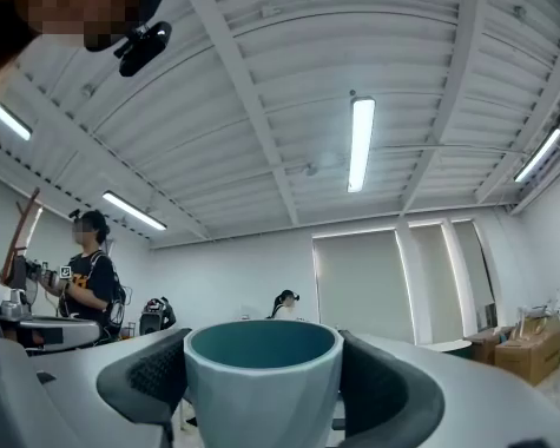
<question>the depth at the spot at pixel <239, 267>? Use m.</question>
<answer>About 3.8 m</answer>
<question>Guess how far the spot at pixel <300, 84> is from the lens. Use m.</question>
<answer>About 1.6 m</answer>
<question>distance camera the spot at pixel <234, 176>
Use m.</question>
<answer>About 2.6 m</answer>
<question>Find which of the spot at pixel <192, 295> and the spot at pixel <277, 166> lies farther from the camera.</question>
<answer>The spot at pixel <192, 295></answer>
